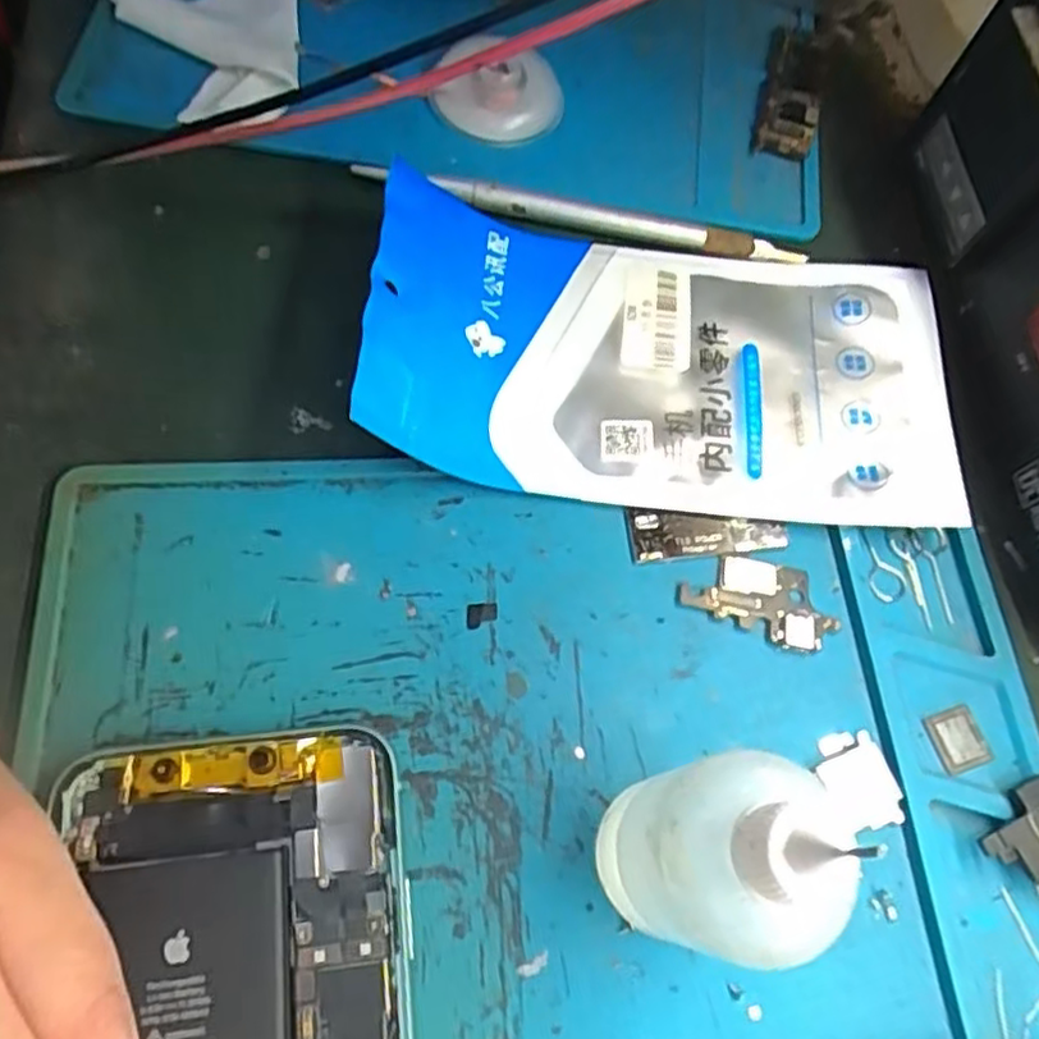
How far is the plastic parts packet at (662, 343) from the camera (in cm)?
22.4
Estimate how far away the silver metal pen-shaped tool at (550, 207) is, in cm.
24.8
